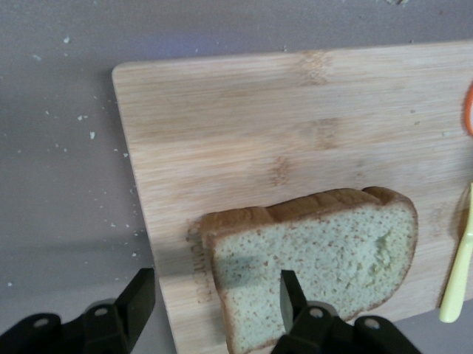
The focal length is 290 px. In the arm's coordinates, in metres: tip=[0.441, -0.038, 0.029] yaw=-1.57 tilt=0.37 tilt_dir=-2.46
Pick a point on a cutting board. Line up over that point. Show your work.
Cutting board: at (261, 129)
Going straight down, the gripper lands at: (218, 278)
Error right in the image ≈ 0.029 m
Error up in the image ≈ 0.083 m
Image right, in the arm's axes = (cos(yaw), sin(yaw)) = (cos(-1.57), sin(-1.57)) = (0.001, -1.000)
Image up, in the arm's axes = (-sin(yaw), cos(yaw)) = (1.000, 0.001)
Move = error right × image right + error up × image up = 0.029 × (0.001, -1.000) + 0.083 × (1.000, 0.001) = (0.083, -0.029) m
Target = tip + move = (0.441, -0.038) + (0.083, -0.029) = (0.524, -0.067) m
Distance to move = √(0.083² + (-0.029)²) = 0.088 m
Lined up already (within 0.02 m)? 0.088 ≥ 0.02, so no
